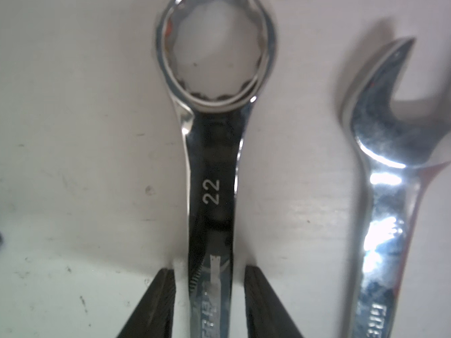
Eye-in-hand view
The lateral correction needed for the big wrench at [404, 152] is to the right.
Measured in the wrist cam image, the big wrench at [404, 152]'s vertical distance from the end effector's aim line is 2.2 inches up.
